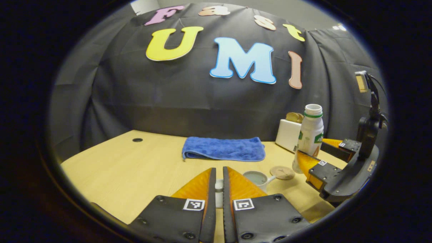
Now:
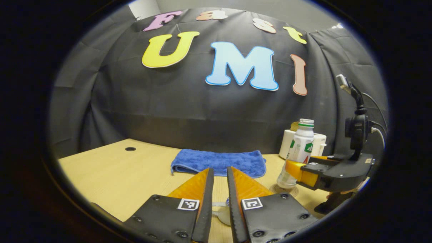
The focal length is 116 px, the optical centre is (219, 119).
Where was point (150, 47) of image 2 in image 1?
[153, 41]
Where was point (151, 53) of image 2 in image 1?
[155, 47]
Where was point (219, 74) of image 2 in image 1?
[222, 67]
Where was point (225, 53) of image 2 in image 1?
[228, 48]
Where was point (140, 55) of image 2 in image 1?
[144, 48]
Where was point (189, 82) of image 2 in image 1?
[194, 75]
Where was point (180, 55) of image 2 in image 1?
[185, 49]
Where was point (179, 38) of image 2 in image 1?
[183, 32]
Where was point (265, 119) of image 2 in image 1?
[263, 109]
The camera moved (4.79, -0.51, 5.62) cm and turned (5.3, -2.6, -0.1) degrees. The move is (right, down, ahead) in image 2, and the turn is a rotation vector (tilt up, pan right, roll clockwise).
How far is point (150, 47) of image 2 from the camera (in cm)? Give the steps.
In image 1: (153, 41)
Lens distortion: too large to triangulate
Depth by eye ≈ 51.6 cm
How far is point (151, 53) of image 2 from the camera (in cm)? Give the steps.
In image 1: (155, 47)
Lens distortion: too large to triangulate
Depth by eye ≈ 52.3 cm
